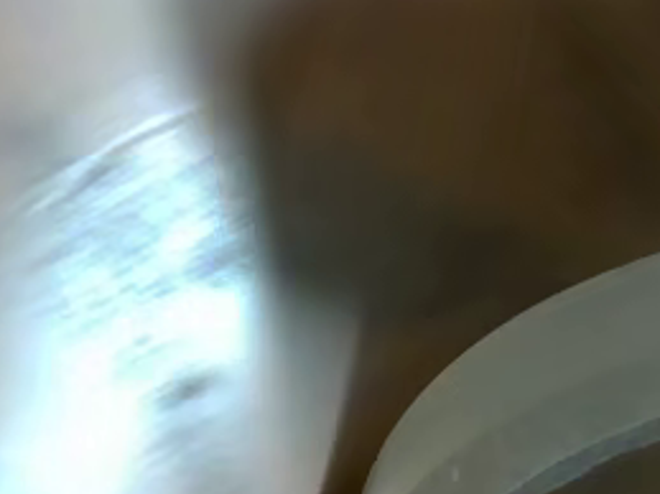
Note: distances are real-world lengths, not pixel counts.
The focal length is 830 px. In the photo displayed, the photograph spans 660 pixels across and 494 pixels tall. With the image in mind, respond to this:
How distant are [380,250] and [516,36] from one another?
0.071 ft

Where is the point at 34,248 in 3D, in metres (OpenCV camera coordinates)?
(-0.027, 0.000, 0.077)

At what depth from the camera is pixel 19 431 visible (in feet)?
0.30

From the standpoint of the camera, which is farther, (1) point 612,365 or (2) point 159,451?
(2) point 159,451

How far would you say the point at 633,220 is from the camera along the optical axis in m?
0.07

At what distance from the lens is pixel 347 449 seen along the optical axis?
0.282 feet

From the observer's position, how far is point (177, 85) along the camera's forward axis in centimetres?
6.7

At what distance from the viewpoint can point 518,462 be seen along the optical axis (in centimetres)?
6.6

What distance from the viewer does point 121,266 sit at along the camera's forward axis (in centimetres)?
7.7

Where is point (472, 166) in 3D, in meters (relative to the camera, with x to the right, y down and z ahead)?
(0.012, -0.006, 0.067)

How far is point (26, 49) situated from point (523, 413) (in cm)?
4.9

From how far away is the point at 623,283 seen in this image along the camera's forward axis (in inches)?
2.72

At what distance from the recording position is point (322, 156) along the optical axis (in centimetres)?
6.9

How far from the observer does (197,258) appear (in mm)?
75

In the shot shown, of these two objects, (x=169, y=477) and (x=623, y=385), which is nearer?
(x=623, y=385)

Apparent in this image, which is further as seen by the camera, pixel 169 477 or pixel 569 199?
pixel 169 477

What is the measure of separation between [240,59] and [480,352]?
33 millimetres

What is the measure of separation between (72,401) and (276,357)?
0.02 meters

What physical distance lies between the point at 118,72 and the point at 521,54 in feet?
0.10

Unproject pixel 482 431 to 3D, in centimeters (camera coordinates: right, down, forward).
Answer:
(1.3, 1.5, 6.8)

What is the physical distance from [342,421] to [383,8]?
0.137 feet
